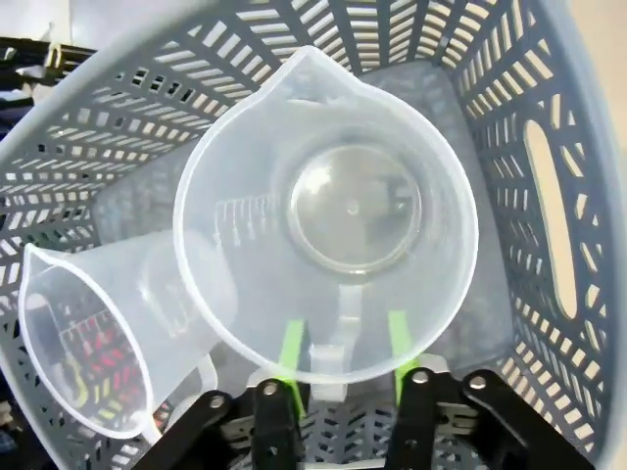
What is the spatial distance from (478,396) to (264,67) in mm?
159

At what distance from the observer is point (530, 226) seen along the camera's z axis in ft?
0.482

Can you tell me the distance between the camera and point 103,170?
0.208 meters

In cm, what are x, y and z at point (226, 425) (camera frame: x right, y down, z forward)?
(-2.6, 5.5, 9.3)

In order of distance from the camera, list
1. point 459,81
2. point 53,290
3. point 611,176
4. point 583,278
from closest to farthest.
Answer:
point 611,176
point 583,278
point 53,290
point 459,81

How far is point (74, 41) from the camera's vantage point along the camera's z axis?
0.237 meters

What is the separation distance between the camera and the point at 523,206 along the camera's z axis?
0.488ft

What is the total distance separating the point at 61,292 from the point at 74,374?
1.94 inches

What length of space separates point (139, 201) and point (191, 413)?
19.2 centimetres

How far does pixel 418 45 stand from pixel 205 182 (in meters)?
0.137

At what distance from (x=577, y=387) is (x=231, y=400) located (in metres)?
0.144

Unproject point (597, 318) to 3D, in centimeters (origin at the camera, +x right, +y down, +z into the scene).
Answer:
(10.1, 2.8, 9.7)

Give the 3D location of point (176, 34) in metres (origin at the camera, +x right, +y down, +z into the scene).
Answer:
(-0.047, -0.070, 0.101)

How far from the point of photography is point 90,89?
0.109 metres

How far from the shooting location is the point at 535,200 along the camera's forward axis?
0.436ft

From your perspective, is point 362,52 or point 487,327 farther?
point 487,327

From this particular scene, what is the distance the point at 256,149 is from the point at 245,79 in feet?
0.169

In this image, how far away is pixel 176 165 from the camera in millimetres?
229

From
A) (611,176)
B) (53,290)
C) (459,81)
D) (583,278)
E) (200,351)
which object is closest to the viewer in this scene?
(611,176)

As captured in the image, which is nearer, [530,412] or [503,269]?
[530,412]

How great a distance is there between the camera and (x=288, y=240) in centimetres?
19.6

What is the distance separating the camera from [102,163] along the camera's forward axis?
7.61 inches

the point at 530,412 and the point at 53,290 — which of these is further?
the point at 53,290
